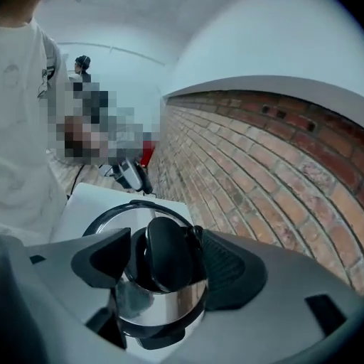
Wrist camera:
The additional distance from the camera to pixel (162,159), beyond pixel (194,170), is 614 mm.
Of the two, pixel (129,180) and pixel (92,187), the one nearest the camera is pixel (129,180).
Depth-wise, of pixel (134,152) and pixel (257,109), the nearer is pixel (134,152).
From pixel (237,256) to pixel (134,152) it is 295 mm.
